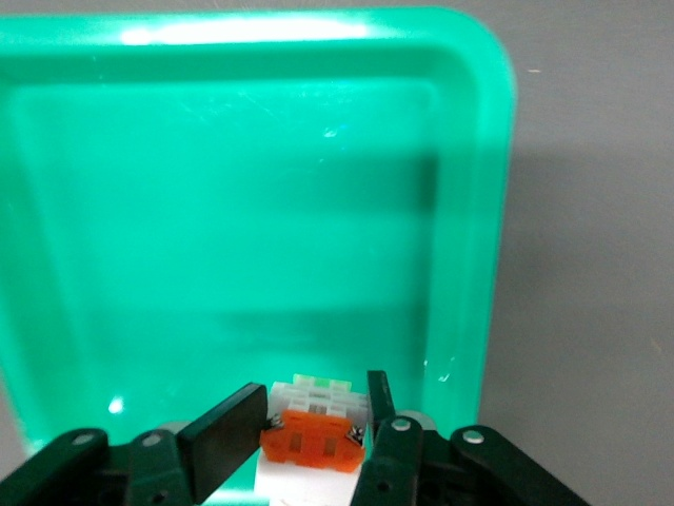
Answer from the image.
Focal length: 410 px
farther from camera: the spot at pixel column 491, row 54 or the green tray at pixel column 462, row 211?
green tray at pixel column 462, row 211

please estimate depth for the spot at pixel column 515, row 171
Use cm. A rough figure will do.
21

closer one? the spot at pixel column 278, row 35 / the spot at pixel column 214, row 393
spot at pixel column 278, row 35

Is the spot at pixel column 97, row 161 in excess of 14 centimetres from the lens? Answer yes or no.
Yes.

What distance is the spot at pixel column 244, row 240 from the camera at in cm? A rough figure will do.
22

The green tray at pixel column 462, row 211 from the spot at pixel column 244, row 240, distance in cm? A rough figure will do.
12

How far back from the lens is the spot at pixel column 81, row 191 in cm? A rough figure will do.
22

